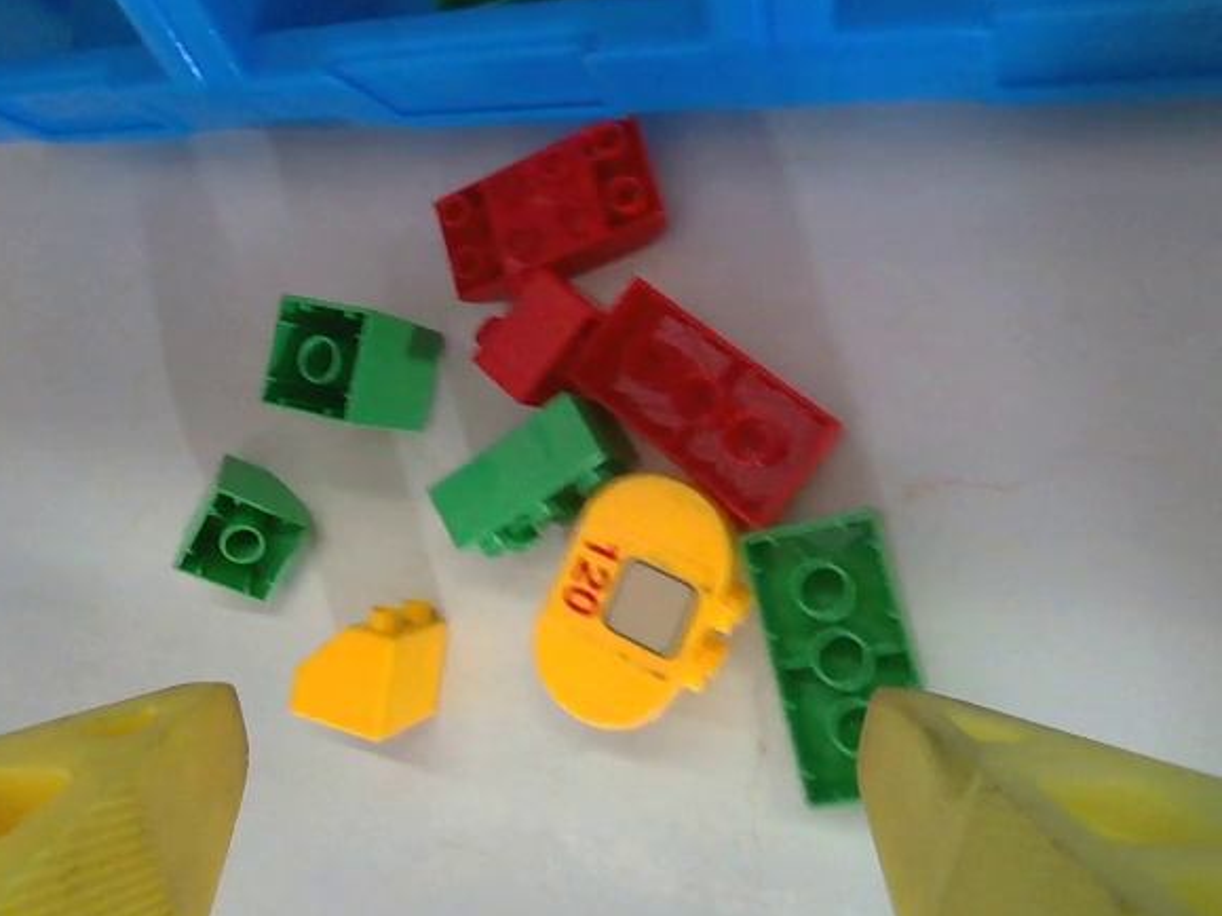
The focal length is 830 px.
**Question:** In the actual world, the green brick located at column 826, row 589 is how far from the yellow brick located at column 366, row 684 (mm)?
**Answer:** around 124mm

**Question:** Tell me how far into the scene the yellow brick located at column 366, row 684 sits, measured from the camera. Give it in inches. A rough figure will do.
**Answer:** around 9in

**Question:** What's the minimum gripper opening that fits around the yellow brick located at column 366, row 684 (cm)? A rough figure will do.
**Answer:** around 4cm

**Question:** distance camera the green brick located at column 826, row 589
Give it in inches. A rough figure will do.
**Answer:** around 8in

